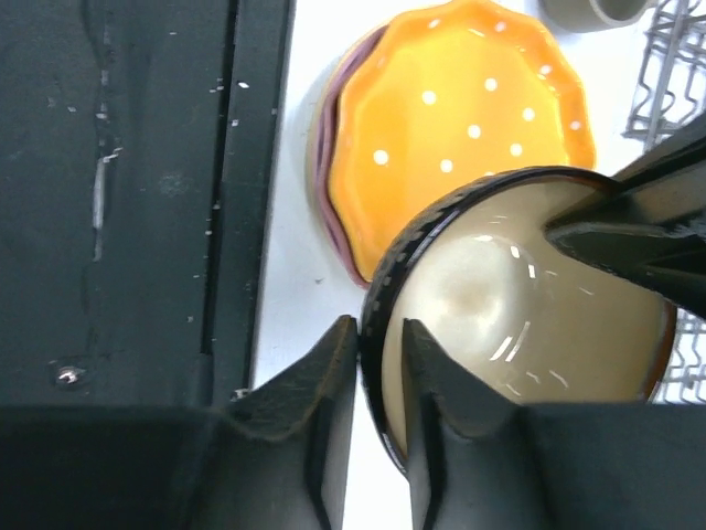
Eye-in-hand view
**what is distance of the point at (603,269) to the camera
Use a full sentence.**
From where the picture was taken, the point at (603,269) is about 160mm away.

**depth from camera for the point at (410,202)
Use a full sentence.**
The range from the camera to the point at (410,202) is 291mm.

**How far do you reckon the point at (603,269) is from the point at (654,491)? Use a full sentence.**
From the point at (603,269) to the point at (654,491) it is 149mm.

